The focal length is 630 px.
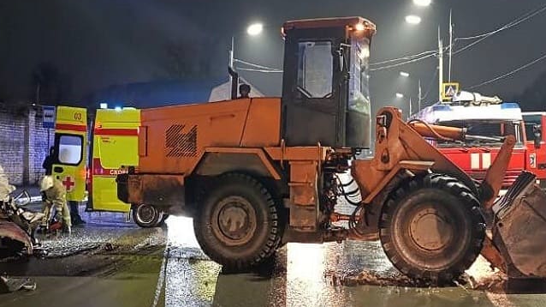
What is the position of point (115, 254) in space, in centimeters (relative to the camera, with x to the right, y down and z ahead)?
(-259, 165, 1018)

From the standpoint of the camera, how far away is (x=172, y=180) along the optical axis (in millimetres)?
9150

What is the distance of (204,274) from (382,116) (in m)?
3.23

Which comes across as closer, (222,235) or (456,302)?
(456,302)

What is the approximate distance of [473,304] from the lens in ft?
22.7

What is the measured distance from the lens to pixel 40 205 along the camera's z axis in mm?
18202

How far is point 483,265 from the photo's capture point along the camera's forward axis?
363 inches

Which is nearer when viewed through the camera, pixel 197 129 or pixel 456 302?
pixel 456 302

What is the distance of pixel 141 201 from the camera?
367 inches

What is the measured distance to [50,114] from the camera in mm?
19684

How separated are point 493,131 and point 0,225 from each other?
10.9 meters

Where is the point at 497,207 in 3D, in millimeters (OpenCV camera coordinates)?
(2930, 711, 8198)

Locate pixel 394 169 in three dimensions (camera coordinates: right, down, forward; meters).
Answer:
(1.58, 0.21, 8.21)

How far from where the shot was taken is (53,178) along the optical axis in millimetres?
12557

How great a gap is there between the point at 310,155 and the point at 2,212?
16.4ft

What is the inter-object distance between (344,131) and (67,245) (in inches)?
221

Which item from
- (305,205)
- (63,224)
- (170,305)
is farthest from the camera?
(63,224)

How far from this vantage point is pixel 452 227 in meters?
7.84

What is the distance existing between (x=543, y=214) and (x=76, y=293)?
223 inches

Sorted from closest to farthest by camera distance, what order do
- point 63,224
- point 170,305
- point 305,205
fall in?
1. point 170,305
2. point 305,205
3. point 63,224

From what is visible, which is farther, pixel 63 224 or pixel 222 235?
pixel 63 224

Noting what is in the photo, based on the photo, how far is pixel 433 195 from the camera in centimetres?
791

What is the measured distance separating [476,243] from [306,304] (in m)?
2.33
